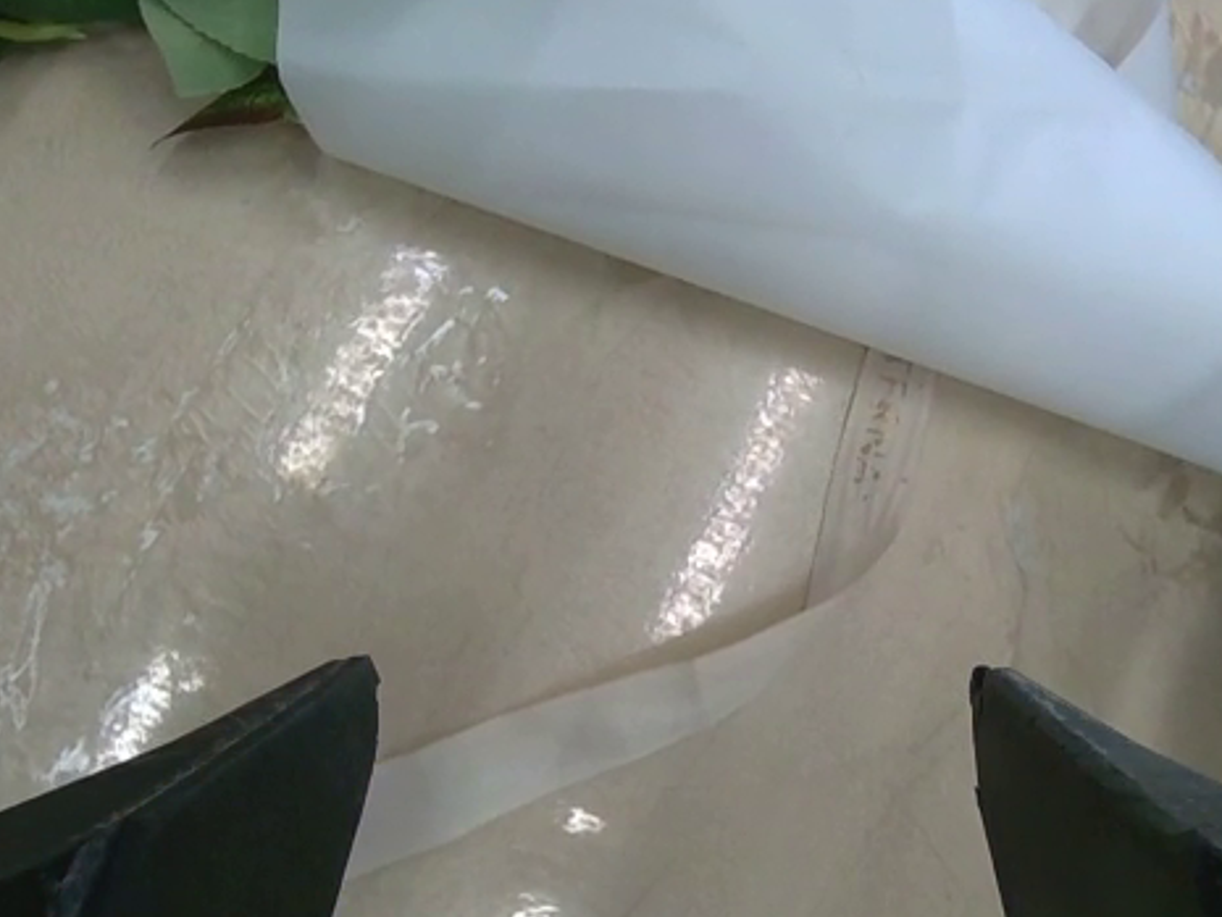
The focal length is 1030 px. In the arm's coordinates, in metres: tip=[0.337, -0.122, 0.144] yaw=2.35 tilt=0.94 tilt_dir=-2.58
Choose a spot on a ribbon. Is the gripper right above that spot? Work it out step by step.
Ribbon: pixel (658, 702)
Spot straight below the gripper: (543, 642)
Gap right in the picture ≈ 0.032 m
Gap up in the picture ≈ -0.016 m
Picture right, in the arm's axes = (cos(yaw), sin(yaw)) = (cos(2.35), sin(2.35)) = (-0.703, 0.711)
Picture up, in the arm's axes = (-sin(yaw), cos(yaw)) = (-0.711, -0.703)
Move = gap right × picture right + gap up × picture up = 0.032 × (-0.703, 0.711) + (-0.016) × (-0.711, -0.703) = (-0.011, 0.034) m
New position = tip + move = (0.337, -0.122) + (-0.011, 0.034) = (0.326, -0.088) m
Distance to move = √((-0.011)² + 0.034²) = 0.036 m
Lined up (within 0.02 m)? 0.036 ≥ 0.02, so no
